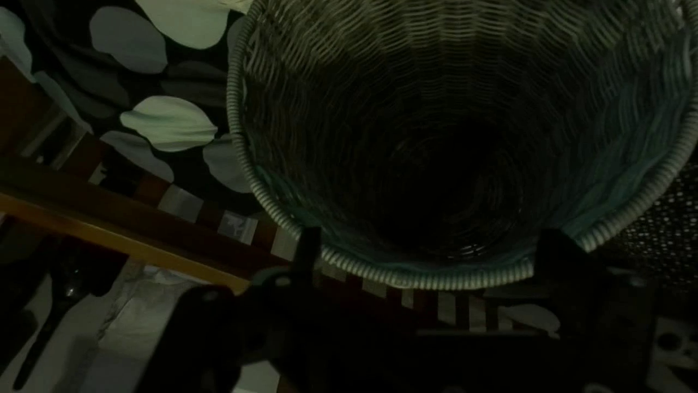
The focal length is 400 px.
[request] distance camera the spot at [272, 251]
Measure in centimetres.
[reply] 69.6 cm
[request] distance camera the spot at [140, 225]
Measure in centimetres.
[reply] 60.1 cm
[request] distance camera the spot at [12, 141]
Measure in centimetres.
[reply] 55.8 cm
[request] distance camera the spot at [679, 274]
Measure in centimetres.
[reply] 48.2 cm
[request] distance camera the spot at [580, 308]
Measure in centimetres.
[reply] 13.0 cm
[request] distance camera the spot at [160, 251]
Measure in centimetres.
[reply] 59.9 cm
